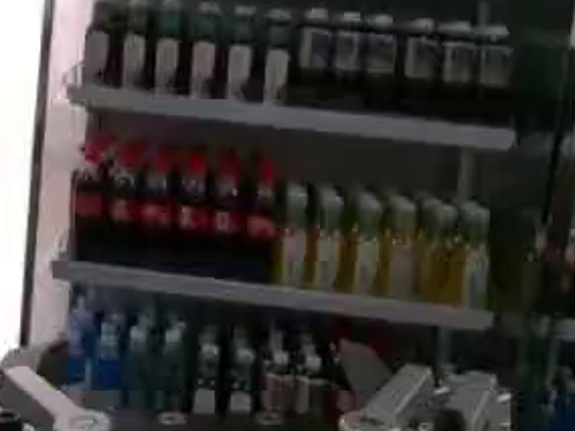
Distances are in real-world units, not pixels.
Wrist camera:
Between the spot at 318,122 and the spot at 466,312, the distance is 0.47 m.
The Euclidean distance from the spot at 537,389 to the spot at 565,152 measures 0.43 m.
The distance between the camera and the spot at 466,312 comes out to 1.40 m.
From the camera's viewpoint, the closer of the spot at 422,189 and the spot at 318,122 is the spot at 318,122.
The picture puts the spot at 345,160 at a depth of 1.71 m.
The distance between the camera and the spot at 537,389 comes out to 1.32 m.
